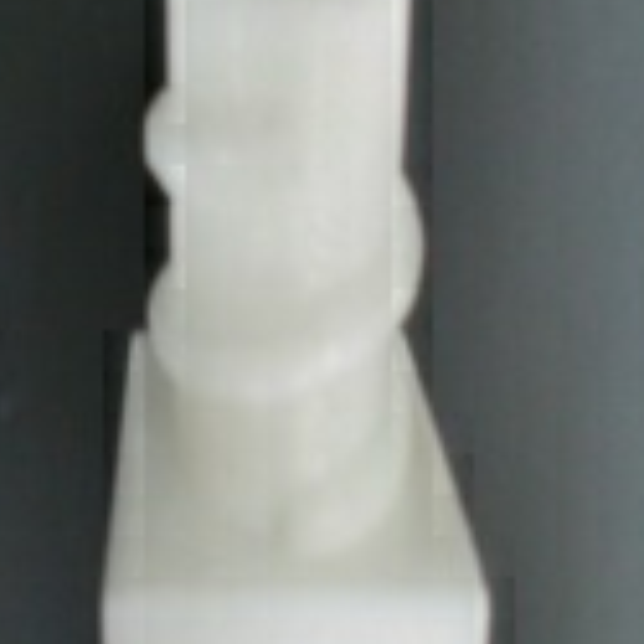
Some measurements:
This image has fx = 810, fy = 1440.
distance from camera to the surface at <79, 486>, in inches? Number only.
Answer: 4.4
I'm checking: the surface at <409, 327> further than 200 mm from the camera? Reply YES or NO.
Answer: NO.
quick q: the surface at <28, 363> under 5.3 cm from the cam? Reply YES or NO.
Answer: NO.
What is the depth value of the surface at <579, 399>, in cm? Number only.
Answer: 11.9
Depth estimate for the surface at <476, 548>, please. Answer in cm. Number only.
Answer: 12.2
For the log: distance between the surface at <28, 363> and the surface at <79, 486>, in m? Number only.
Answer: 0.012
